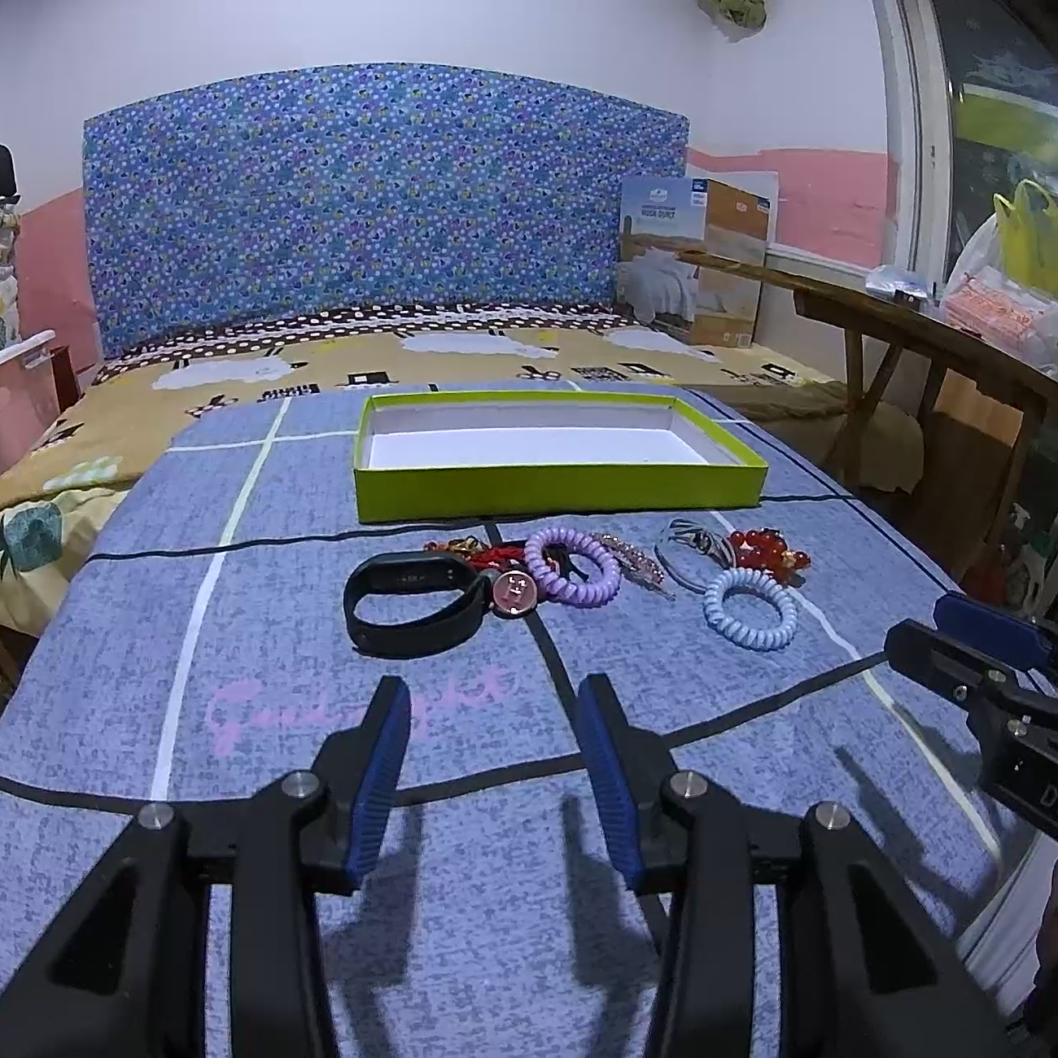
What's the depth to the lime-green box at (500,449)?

38.0 centimeters.

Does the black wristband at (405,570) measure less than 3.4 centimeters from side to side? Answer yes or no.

No.

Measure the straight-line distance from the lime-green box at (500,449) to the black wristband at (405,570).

17.8 centimeters.

